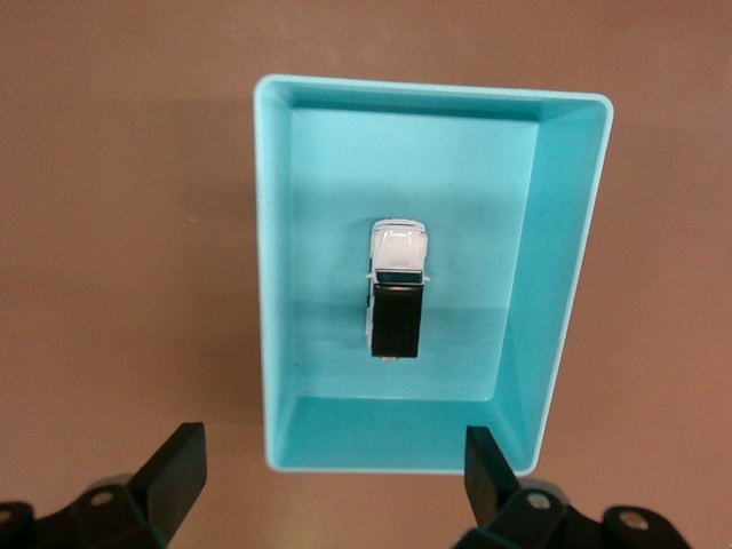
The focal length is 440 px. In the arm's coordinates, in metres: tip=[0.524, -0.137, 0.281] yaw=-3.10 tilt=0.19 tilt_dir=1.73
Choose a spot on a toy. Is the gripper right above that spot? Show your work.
Toy: at (397, 288)
Spot straight below the gripper: (347, 253)
Offset right in the image ≈ 0.042 m
Offset up in the image ≈ -0.017 m
Image right, in the arm's axes = (cos(yaw), sin(yaw)) = (cos(-3.10), sin(-3.10)) = (-0.999, -0.042)
Image up, in the arm's axes = (-sin(yaw), cos(yaw)) = (0.042, -0.999)
Move = offset right · image right + offset up · image up = 0.042 · (-0.999, -0.042) + (-0.017) · (0.042, -0.999) = (-0.043, 0.015) m
Target = tip + move = (0.524, -0.137) + (-0.043, 0.015) = (0.481, -0.122) m
Distance to move = √((-0.043)² + 0.015²) = 0.046 m
Lined up (within 0.02 m)? 0.046 ≥ 0.02, so no
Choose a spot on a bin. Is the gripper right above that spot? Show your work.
Bin: at (561, 275)
Spot straight below the gripper: (347, 253)
Offset right in the image ≈ 0.171 m
Offset up in the image ≈ 0.000 m
Image right, in the arm's axes = (cos(yaw), sin(yaw)) = (cos(-3.10), sin(-3.10)) = (-0.999, -0.042)
Image up, in the arm's axes = (-sin(yaw), cos(yaw)) = (0.042, -0.999)
Move = offset right · image right + offset up · image up = 0.171 · (-0.999, -0.042) + 0.000 · (0.042, -0.999) = (-0.171, -0.007) m
Target = tip + move = (0.524, -0.137) + (-0.171, -0.007) = (0.353, -0.144) m
Distance to move = √((-0.171)² + (-0.007)²) = 0.171 m
Lined up (within 0.02 m)? 0.171 ≥ 0.02, so no
